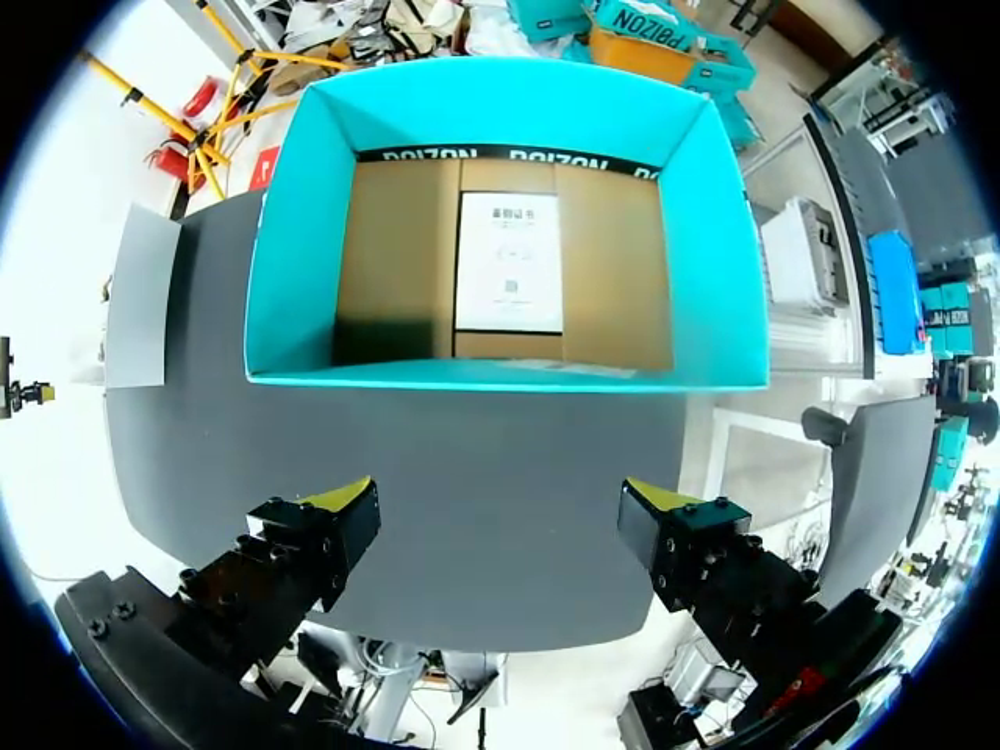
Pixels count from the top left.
Teleop here, how wide is the white sheet so I can set the jaws? Answer: about 11.5cm
If you measured straight from the white sheet located at (508, 260) to the teal shoebox located at (500, 110) with a ruler, what would you get? Answer: about 16.9cm
